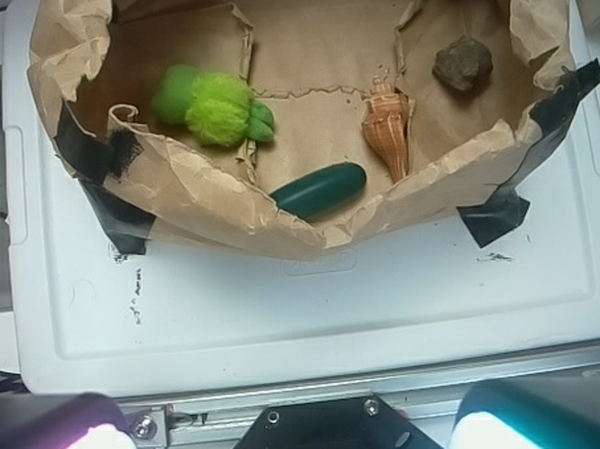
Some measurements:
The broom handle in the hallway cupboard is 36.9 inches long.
- Give me the depth of the crumpled paper walls @ 271,217.
- roughly 16.8 cm
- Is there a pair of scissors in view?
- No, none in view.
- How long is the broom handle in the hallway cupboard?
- 36.9 inches
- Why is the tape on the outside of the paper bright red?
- The tape on the paper isn't red; it's black.
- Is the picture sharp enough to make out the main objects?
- Yes, it's a little soft, but the main objects are easy to make out.
